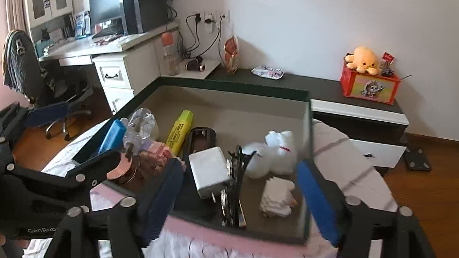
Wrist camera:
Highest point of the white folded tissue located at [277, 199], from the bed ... 2.7cm
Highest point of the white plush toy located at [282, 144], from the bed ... 4.9cm
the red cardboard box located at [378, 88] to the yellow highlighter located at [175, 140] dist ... 105.5cm
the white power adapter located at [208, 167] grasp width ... 3.6cm
